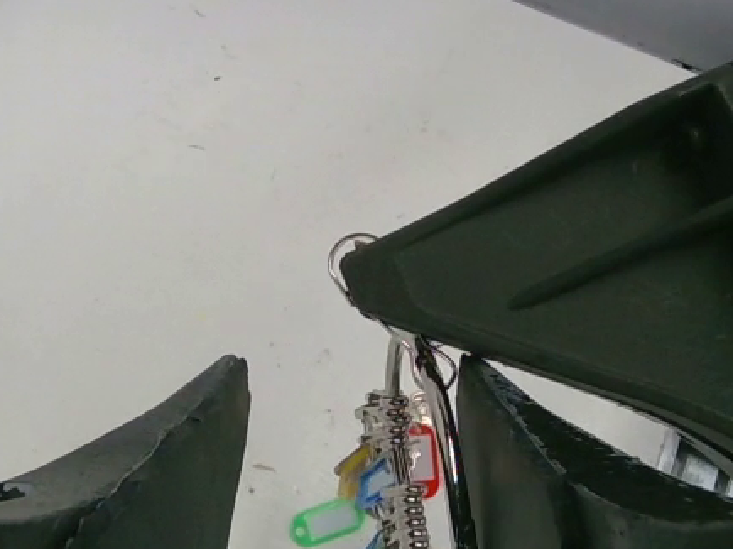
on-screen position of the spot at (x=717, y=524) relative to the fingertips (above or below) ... Below.
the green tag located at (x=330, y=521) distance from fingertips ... 0.30 m.
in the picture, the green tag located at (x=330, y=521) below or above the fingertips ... Below.
